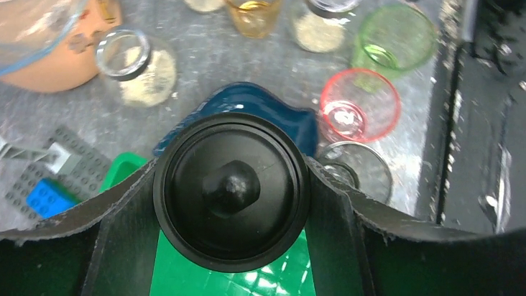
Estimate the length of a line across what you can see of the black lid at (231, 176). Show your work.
Physical size ≈ 6.0 cm
Endpoints: (231, 113), (231, 271)
Apparent size = 271 − 113 = 158 px
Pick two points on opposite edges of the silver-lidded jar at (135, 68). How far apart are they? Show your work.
Physical size ≈ 11.0 cm
Endpoints: (95, 50), (173, 86)
Apparent size = √((173 − 95)² + (86 − 50)²) = 86 px
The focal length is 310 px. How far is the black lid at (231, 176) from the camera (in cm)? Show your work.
Distance = focal length × physical size / apparent size = 310 × 6.0 / 158 = 11.8 cm
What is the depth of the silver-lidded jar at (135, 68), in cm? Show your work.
Distance = focal length × physical size / apparent size = 310 × 11.0 / 86 = 39.7 cm
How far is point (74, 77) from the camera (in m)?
0.441
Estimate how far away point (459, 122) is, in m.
0.408
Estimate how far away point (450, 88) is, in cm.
42.5
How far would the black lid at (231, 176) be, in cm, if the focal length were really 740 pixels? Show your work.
Distance = focal length × physical size / apparent size = 740 × 6.0 / 158 = 28.1 cm
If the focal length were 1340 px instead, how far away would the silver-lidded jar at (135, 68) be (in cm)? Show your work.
Distance = focal length × physical size / apparent size = 1340 × 11.0 / 86 = 171.4 cm
